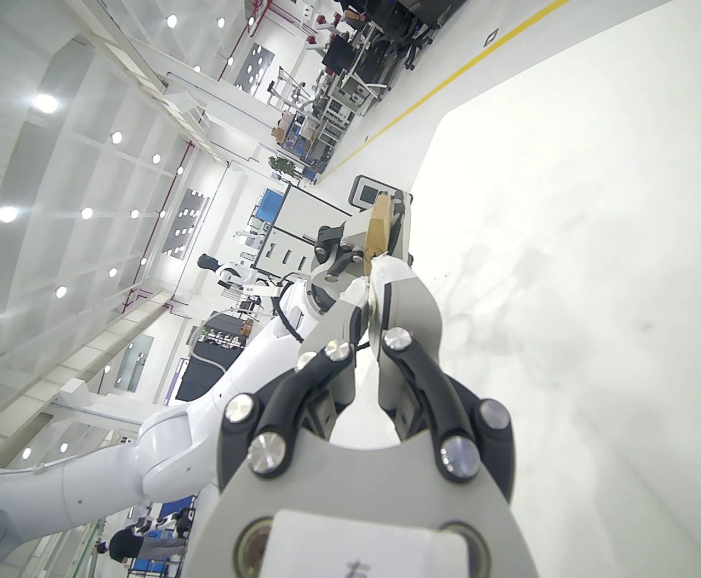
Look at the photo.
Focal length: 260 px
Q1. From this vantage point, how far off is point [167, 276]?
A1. 528 centimetres

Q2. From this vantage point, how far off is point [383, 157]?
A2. 299 centimetres

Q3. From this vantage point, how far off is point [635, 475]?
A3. 15 centimetres

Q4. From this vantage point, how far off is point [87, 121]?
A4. 293 centimetres

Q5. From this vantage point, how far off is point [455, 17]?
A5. 275 centimetres

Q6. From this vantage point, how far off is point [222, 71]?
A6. 495 centimetres

